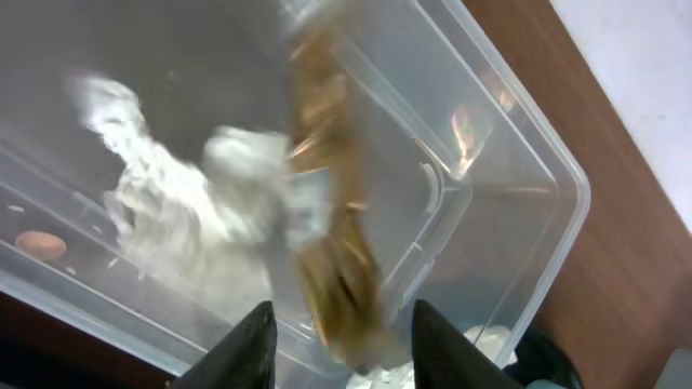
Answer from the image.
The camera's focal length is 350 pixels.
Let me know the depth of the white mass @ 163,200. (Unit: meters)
0.205
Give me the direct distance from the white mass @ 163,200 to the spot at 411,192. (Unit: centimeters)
17.1
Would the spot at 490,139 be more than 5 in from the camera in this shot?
Yes
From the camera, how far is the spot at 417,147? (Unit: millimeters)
270
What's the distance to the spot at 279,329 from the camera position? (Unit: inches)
9.6
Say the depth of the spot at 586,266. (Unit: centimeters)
37.4
